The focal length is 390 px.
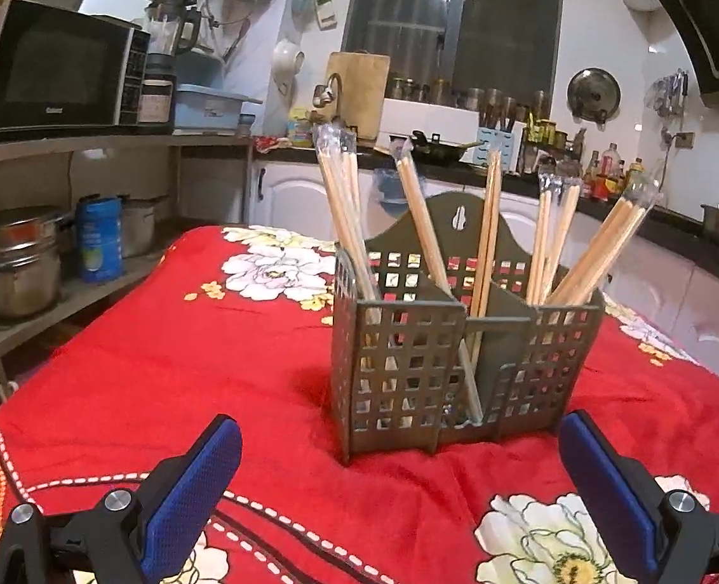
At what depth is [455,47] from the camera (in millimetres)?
1790

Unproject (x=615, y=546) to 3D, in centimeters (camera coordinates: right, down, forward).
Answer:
(5.5, 5.6, 5.9)

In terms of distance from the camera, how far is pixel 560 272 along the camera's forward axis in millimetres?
279

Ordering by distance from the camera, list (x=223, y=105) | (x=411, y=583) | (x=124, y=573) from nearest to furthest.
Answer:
(x=124, y=573), (x=411, y=583), (x=223, y=105)

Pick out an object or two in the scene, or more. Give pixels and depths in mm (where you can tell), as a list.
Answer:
- microwave (58, 70)
- red floral tablecloth (152, 390): 261 mm
- grey perforated utensil holder (462, 374): 228 mm

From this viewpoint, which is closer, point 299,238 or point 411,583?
point 411,583

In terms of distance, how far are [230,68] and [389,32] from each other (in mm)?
913

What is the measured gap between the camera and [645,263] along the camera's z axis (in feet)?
2.49

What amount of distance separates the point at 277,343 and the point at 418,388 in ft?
0.56

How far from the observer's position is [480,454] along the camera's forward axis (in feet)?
0.76

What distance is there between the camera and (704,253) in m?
0.52

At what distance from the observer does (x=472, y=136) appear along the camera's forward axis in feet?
5.92

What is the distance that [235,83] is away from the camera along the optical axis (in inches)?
64.57

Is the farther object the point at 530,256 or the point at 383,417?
the point at 530,256

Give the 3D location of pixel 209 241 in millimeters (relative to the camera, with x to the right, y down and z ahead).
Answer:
(-231, -79, 568)

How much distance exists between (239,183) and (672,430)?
1.58 metres

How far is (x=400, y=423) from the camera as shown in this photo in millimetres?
232

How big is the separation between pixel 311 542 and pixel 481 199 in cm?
24.5
